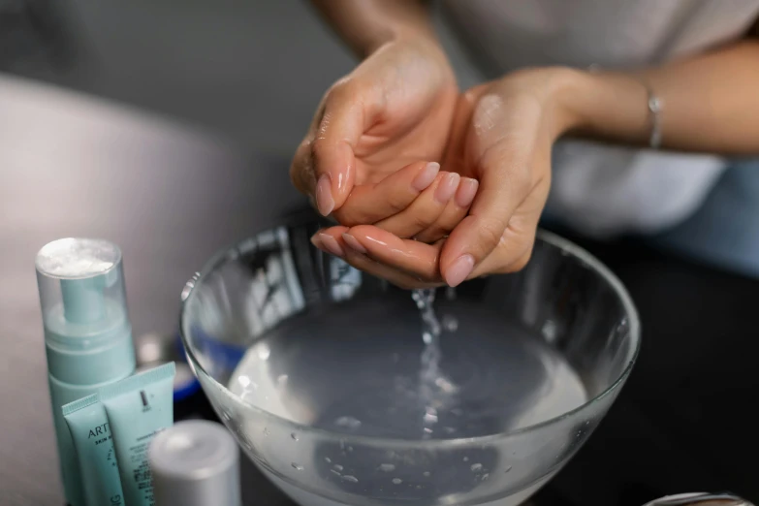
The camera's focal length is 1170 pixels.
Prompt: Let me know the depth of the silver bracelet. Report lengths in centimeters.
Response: Approx. 74.4 centimeters

